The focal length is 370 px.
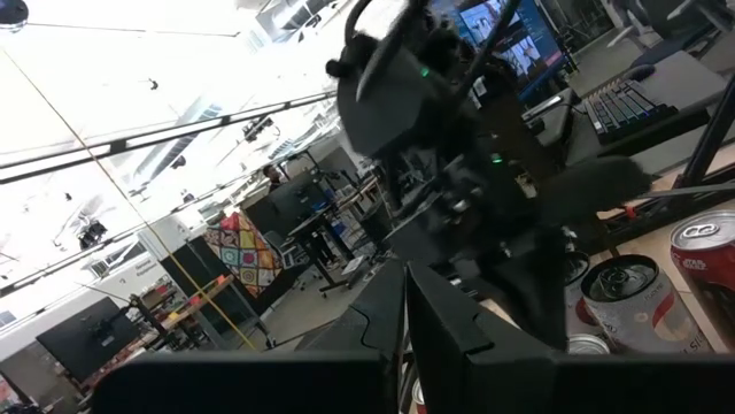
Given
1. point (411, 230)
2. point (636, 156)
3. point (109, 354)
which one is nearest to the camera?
point (411, 230)

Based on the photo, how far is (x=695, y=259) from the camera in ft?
0.993

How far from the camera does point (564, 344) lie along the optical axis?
247 mm

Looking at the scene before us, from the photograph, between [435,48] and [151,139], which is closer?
[435,48]

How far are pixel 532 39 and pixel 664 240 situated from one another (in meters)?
0.932

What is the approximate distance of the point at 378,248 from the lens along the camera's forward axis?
4759 mm

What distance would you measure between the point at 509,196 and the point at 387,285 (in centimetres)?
18.6

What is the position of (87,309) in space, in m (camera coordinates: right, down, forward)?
(-2.118, 0.742, 2.754)

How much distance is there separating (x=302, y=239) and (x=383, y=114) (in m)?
4.571

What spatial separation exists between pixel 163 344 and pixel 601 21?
210.80 inches

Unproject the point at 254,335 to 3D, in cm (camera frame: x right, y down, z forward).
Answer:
(-144.7, 154.6, 460.8)

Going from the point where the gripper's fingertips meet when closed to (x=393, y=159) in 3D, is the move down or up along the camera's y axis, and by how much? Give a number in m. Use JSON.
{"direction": "up", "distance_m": 0.052}

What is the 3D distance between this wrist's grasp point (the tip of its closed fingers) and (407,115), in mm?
128

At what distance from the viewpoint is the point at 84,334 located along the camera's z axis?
264.2 centimetres

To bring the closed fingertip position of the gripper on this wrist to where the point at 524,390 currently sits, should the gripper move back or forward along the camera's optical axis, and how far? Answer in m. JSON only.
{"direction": "back", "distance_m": 0.068}

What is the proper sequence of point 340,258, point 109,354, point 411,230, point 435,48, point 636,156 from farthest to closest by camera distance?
point 340,258
point 109,354
point 636,156
point 435,48
point 411,230

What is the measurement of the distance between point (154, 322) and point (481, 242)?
342.1 cm

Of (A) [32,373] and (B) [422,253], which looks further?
(A) [32,373]

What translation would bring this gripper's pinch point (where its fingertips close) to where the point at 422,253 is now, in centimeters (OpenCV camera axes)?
(2.2, 0.8, 12.3)

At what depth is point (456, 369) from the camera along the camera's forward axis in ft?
0.206

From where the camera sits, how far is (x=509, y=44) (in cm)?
117.0

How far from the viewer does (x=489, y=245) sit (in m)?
0.255

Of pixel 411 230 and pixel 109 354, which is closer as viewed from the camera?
pixel 411 230

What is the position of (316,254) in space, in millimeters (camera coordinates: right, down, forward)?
(-708, 573, 4855)

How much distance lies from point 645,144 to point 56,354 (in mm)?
3302

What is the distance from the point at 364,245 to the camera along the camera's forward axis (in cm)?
506.9

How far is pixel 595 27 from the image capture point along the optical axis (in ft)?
13.343
